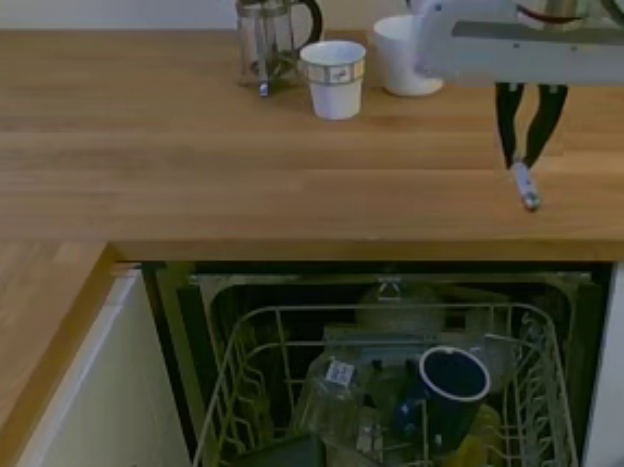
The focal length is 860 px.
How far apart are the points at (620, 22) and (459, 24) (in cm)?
17.8
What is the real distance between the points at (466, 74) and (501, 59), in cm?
3.0
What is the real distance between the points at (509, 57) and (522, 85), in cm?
3.6
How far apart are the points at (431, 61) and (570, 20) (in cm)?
10.9
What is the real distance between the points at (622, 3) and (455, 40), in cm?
19.4
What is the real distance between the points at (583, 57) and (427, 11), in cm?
12.6
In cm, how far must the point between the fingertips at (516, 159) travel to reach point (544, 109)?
6.9
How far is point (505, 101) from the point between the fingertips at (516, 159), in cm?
7.7
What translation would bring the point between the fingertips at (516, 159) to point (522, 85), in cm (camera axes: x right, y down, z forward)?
-0.3, -4.3, -8.0
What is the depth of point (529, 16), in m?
0.619
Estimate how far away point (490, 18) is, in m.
0.629
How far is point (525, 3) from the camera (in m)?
0.599
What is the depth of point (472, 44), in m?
0.647
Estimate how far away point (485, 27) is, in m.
0.638
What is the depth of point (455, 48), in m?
0.650
